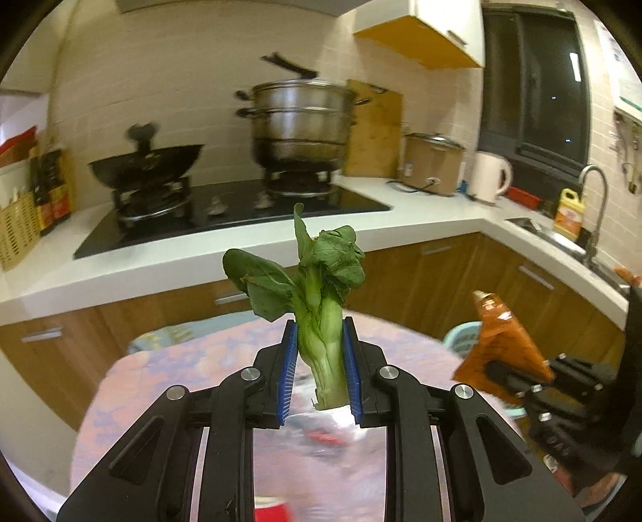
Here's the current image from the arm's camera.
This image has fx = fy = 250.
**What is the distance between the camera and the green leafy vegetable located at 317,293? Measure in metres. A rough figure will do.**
0.12

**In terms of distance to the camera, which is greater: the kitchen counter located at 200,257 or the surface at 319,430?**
kitchen counter located at 200,257

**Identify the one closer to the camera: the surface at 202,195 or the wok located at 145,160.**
wok located at 145,160

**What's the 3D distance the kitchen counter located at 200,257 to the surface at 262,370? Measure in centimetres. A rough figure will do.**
30

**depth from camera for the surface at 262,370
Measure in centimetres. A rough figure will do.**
8

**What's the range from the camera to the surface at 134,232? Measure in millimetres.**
377

